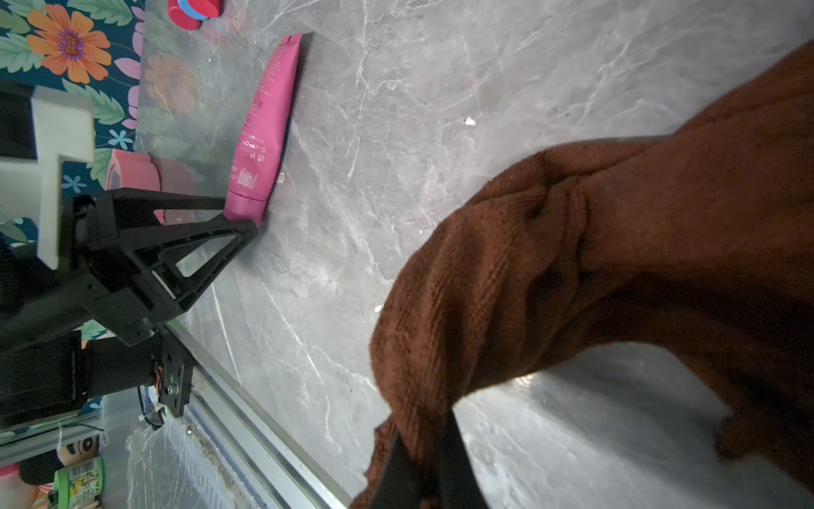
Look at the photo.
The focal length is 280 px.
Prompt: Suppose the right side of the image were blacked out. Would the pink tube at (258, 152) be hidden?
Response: no

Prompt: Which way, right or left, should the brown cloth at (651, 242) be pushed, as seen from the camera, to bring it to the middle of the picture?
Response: left

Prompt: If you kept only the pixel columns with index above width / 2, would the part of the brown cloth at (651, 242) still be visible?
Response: yes

